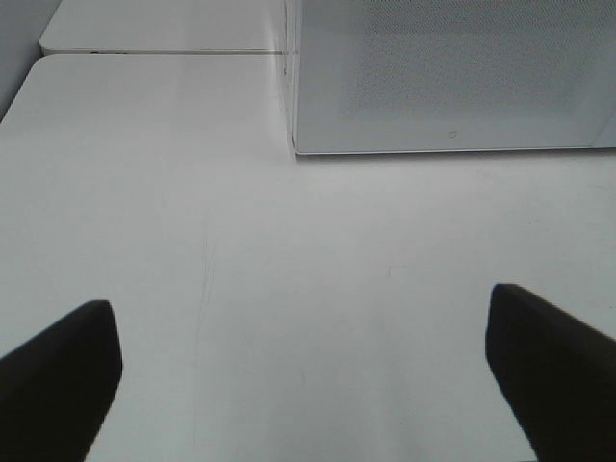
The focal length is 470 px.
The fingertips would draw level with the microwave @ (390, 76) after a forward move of 37.5 cm.
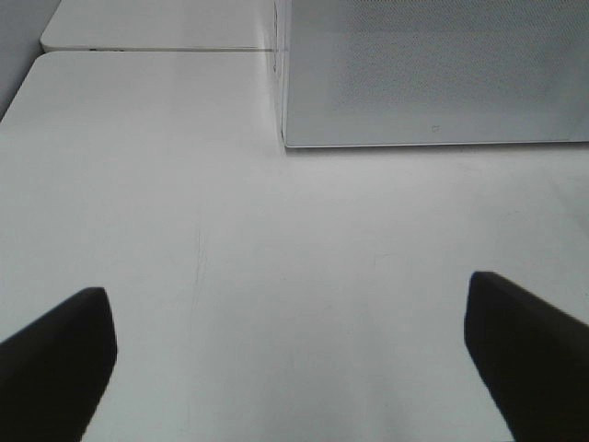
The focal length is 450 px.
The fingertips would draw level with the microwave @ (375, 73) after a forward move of 37.2 cm.
